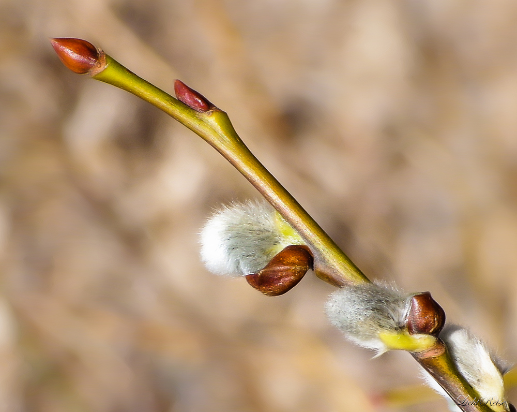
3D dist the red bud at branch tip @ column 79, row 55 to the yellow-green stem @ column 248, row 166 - 23 millimetres.
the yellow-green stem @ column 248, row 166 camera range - 80 millimetres.
